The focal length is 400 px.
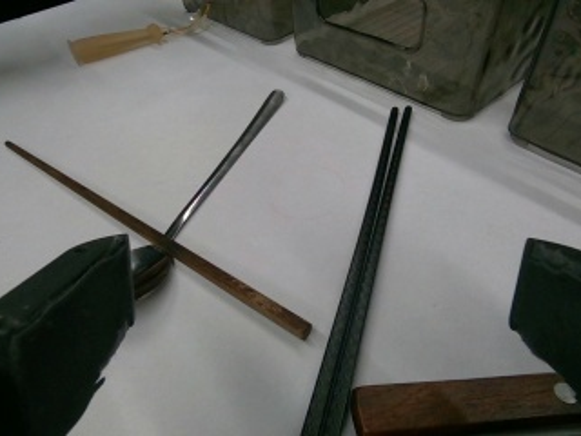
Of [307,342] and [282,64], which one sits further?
[282,64]

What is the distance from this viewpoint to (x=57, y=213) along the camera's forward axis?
21.3cm

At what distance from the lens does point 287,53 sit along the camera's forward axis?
1.012ft

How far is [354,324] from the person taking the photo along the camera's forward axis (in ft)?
0.478

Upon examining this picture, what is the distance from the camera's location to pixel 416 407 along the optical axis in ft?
0.386

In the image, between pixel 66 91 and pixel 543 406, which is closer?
pixel 543 406

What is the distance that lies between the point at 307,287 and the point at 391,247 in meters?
0.040

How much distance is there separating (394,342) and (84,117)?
26.2 cm

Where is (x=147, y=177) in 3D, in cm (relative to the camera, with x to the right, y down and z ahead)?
(-8.2, -2.4, 22.5)

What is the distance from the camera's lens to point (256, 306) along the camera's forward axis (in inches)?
6.05

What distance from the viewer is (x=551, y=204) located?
0.578ft

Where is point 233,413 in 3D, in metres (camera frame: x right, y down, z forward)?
(-0.019, 0.066, 0.132)

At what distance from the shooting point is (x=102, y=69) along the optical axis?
332 millimetres

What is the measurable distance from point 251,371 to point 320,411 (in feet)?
0.092

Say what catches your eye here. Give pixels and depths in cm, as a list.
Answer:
- spoon [209, 188]: 21.1 cm
- black chopsticks [364, 264]: 16.5 cm
- fork [480, 406]: 11.6 cm

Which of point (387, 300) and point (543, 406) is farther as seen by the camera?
point (387, 300)

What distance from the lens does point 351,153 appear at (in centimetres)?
21.6

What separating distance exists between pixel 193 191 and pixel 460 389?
0.153 meters
